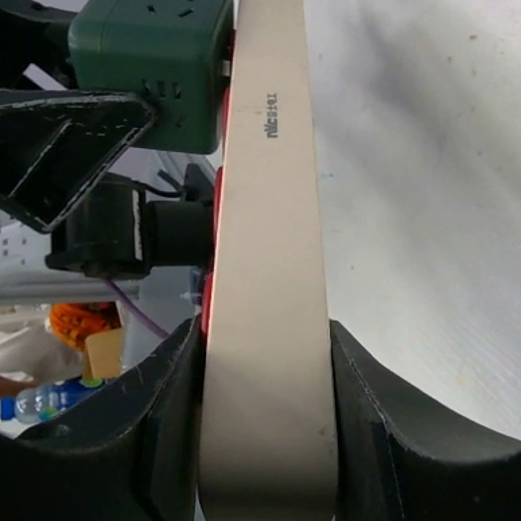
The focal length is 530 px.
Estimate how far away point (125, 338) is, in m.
0.889
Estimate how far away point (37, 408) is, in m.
0.888
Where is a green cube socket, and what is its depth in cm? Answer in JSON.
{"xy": [150, 37], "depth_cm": 19.9}
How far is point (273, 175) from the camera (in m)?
0.158
